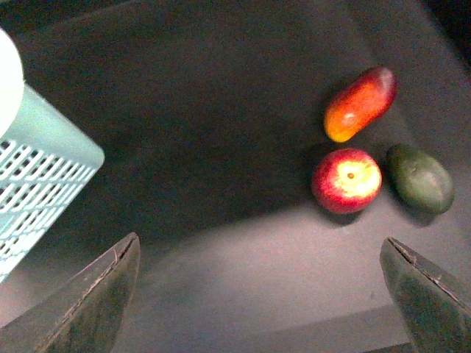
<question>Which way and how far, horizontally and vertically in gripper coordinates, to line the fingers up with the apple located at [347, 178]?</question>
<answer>right by 11.9 centimetres, down by 9.5 centimetres</answer>
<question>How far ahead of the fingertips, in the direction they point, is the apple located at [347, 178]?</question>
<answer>21.4 centimetres</answer>
